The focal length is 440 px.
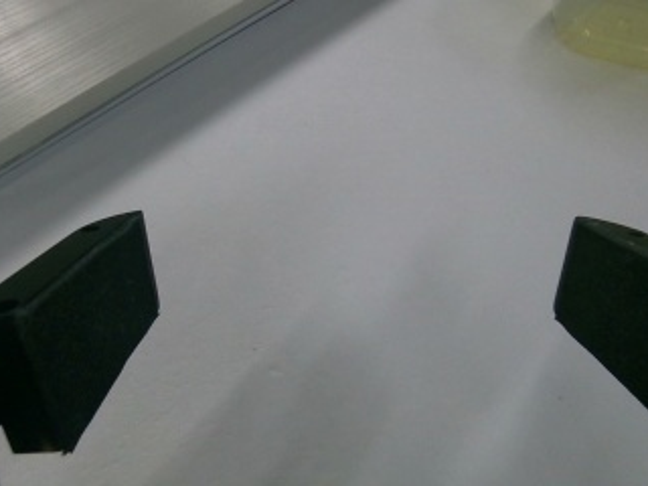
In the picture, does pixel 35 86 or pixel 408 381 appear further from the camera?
pixel 35 86

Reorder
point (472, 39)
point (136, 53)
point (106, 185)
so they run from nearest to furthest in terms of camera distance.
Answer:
point (106, 185)
point (136, 53)
point (472, 39)

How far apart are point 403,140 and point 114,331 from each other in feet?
0.487

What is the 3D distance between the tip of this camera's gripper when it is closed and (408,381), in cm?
5.1

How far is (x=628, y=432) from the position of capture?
127mm

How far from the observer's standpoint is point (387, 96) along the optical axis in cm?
21.0

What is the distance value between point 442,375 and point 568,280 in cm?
5.7

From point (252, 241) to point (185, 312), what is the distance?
0.035 metres

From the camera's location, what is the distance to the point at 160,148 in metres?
0.193

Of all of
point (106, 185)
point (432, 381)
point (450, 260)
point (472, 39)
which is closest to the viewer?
point (432, 381)

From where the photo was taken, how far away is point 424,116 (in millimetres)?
202

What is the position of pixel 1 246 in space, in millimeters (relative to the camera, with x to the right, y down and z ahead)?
(-123, 1, 167)

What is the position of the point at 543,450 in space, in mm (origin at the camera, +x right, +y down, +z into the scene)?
(63, 60, 125)

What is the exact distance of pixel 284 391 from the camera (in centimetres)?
13.5

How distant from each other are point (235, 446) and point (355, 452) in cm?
3.5

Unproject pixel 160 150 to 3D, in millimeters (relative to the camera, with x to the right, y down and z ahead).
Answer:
(-71, -40, 192)

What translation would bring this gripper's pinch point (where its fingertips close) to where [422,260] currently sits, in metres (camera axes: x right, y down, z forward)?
(0.025, 0.004, 0.049)

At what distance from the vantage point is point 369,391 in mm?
135

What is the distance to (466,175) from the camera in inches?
7.18

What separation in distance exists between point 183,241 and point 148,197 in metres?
0.028

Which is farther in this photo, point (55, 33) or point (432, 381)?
point (55, 33)

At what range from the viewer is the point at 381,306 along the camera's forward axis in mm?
150

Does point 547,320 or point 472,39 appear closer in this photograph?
point 547,320

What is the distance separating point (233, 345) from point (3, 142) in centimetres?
12.9

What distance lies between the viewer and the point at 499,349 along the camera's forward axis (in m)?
0.142

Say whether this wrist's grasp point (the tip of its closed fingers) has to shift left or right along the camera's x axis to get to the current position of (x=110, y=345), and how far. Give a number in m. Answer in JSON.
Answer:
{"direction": "left", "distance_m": 0.049}

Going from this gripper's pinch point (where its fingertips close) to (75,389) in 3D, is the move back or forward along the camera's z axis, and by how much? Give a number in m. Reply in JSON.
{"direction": "back", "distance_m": 0.042}
